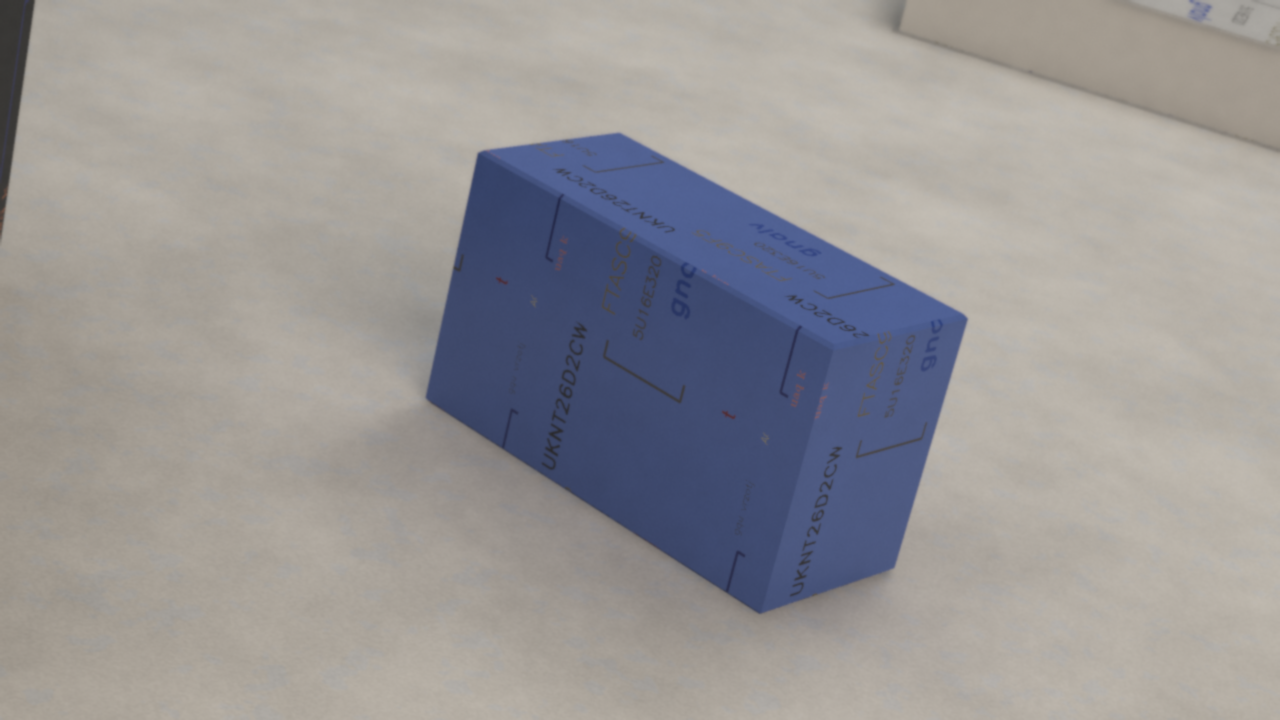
| the box near <692, 365> depth | 502 mm |
| deeper of point <534, 443> and point <1231, 42> | Point <1231, 42> |
| distance from camera to point <523, 138> | 713 mm |
| measured depth of point <738, 233> | 521 mm |
| point <791, 541> range from camera | 497 mm |
| measured depth of point <1267, 148> | 864 mm |
